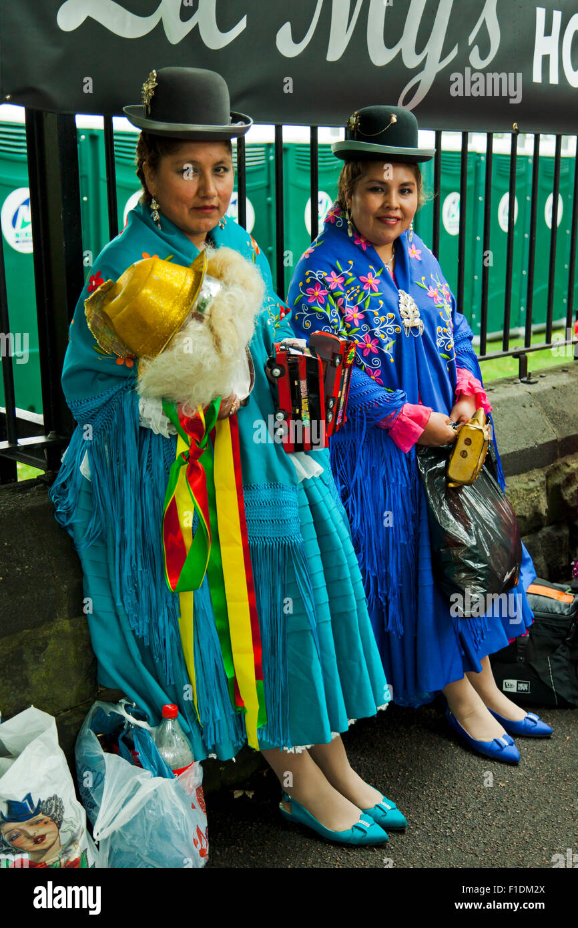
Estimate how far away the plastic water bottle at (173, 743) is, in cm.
237.1
